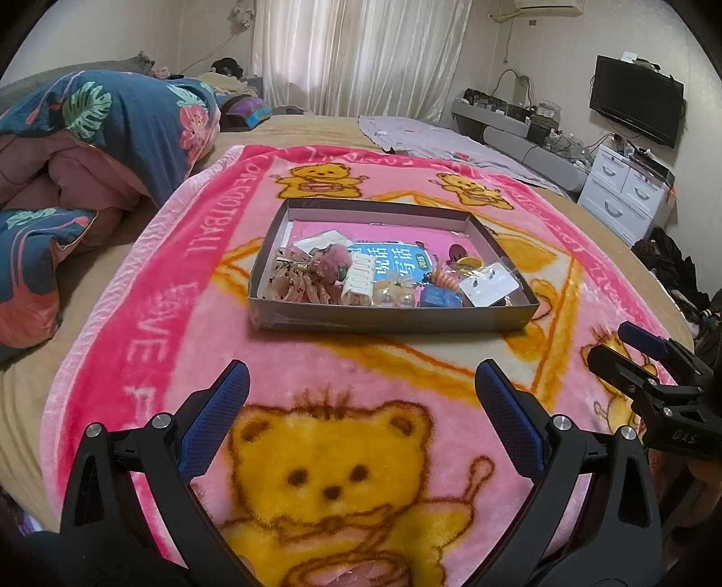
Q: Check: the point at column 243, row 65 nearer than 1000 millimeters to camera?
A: nope
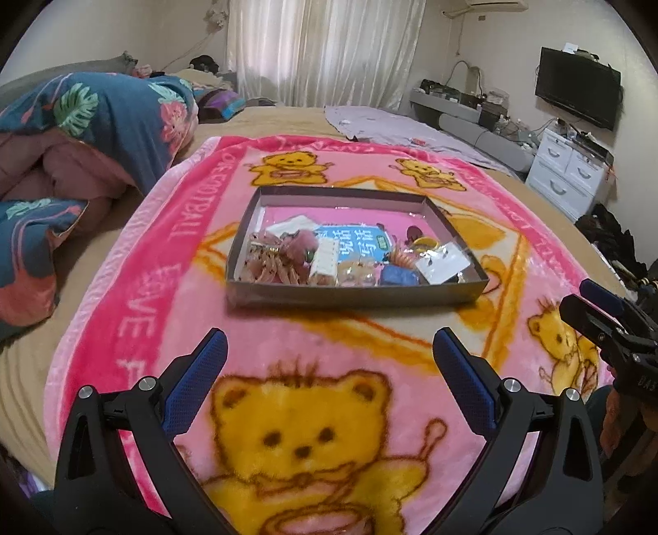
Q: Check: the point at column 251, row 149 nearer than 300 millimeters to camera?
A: nope
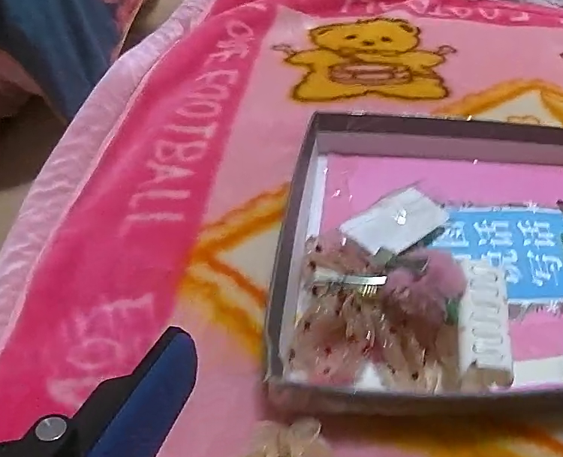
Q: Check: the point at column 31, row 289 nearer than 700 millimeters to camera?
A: yep
